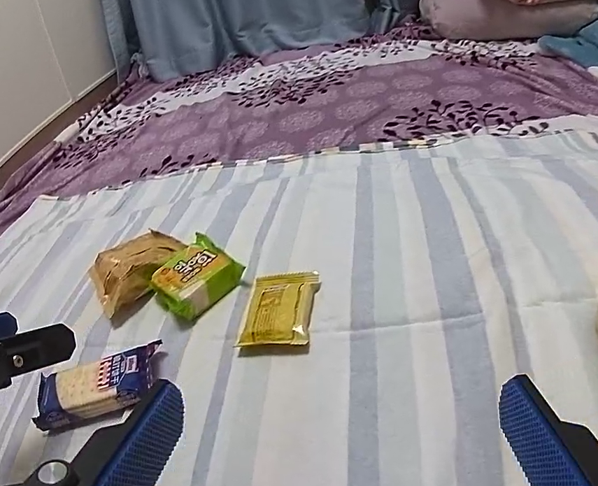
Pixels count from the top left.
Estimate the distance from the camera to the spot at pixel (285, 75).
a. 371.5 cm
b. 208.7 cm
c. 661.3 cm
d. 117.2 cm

d. 117.2 cm

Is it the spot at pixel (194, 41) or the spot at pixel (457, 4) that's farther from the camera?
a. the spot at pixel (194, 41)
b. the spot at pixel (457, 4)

a. the spot at pixel (194, 41)

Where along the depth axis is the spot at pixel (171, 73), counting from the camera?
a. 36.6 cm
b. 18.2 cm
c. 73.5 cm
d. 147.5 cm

d. 147.5 cm

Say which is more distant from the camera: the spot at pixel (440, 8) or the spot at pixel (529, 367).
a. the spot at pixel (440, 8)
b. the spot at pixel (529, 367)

a. the spot at pixel (440, 8)

